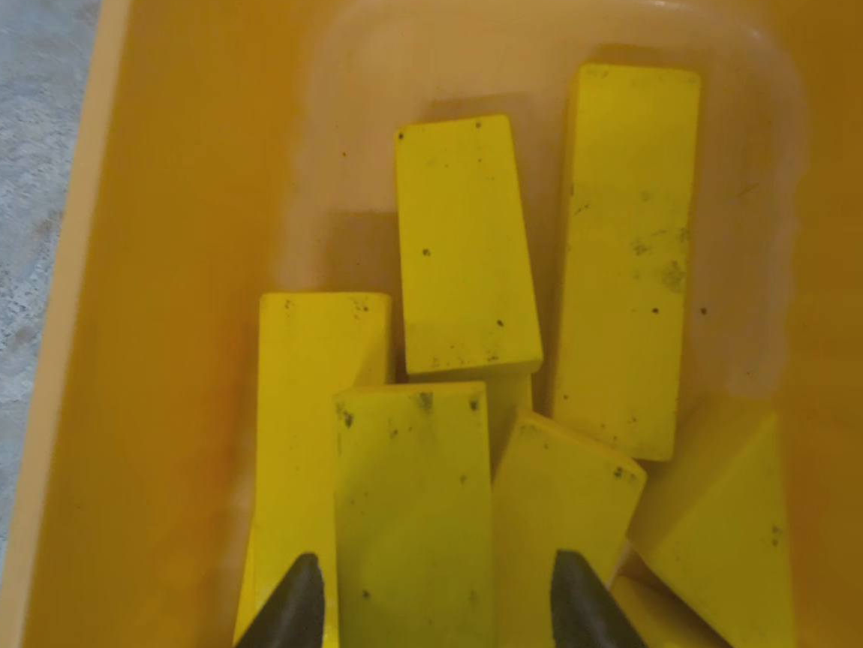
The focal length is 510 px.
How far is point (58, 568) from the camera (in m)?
0.088
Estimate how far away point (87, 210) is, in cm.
8.6
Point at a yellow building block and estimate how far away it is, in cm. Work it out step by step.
Position in the image: (631, 135)
Opposite edges: (564, 257), (688, 266)
Size in pixels = √((688 - 564)² + (266 - 257)²) = 124 px
Physical size ≈ 3.0 cm
Depth = focal length · physical size / size in pixels = 510 · 3.0 / 124 = 12.3 cm
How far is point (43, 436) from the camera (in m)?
0.084
